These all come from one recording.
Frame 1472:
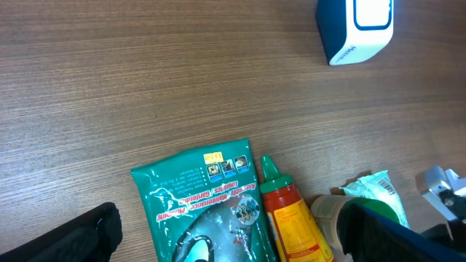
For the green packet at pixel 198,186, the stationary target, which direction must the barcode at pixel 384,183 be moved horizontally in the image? Left.
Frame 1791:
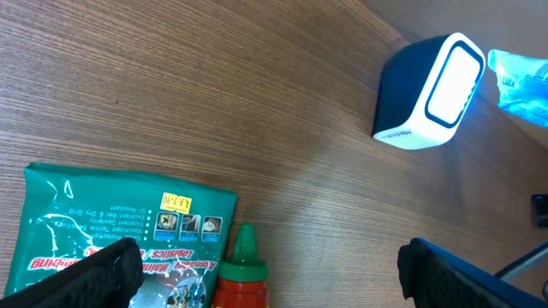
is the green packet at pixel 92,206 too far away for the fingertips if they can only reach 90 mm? Yes.
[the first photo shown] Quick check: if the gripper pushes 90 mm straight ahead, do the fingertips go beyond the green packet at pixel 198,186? No.
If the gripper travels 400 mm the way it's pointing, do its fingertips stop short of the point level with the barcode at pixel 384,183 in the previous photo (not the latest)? No.
